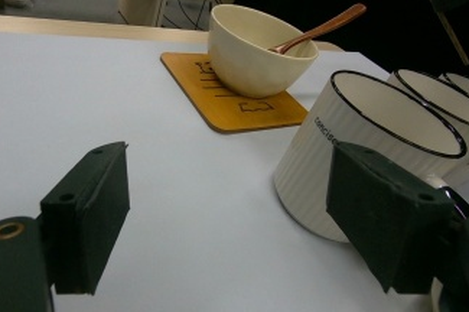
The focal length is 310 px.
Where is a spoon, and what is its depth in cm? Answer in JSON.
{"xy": [357, 9], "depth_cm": 35.0}
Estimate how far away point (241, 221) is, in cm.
21.4
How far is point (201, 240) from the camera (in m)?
0.19
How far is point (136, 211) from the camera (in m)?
0.19
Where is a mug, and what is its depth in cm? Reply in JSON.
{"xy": [414, 146], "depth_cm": 16.4}
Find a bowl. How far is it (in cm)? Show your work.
Location: (257, 72)
Endpoints: (209, 31), (298, 76)
Size in pixels = sqrt((298 - 209)**2 + (76 - 31)**2) = 100 px
True size ~ 9.9 cm
Depth = focal length * true size / size in pixels = 310 * 9.9 / 100 = 30.7 cm
